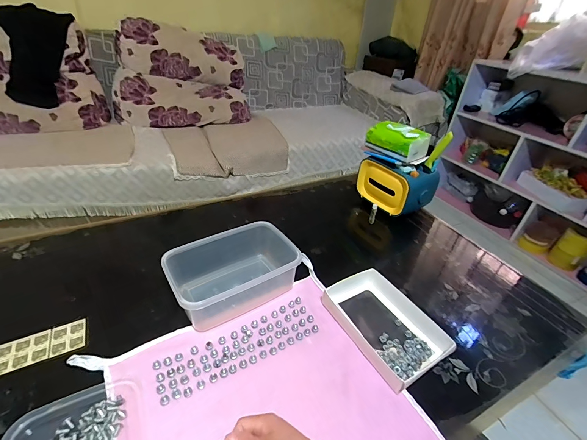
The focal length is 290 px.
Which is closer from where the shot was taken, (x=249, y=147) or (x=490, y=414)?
(x=490, y=414)

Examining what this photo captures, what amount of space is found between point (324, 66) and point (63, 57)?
66.67 inches

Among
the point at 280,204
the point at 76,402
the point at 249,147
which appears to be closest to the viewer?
the point at 76,402

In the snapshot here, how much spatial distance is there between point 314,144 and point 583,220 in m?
1.593

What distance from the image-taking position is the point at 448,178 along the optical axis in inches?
92.74

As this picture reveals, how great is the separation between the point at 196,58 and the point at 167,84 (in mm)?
212

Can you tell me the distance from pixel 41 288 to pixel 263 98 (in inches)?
72.43

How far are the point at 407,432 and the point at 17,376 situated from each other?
589 millimetres

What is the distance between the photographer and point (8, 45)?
124.6 cm

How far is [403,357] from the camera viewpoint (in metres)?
0.500

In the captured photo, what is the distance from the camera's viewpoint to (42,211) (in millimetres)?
1098

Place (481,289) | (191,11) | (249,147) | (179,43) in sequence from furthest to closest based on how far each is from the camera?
(191,11) > (179,43) > (249,147) > (481,289)

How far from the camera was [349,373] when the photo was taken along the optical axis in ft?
1.536

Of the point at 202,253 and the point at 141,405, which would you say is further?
the point at 202,253

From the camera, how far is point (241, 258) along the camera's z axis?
2.196ft

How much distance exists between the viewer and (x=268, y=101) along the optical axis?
2114 mm

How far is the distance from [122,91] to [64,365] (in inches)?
58.39

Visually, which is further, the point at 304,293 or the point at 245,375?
the point at 304,293

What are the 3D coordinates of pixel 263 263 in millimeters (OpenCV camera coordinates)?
(-70, 100, 675)

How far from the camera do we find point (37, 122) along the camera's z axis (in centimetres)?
131.4

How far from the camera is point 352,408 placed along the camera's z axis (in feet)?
1.436

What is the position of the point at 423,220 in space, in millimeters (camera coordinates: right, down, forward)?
(381, 2, 861)

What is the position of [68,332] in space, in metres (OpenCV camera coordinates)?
(-0.398, 0.198, 0.517)
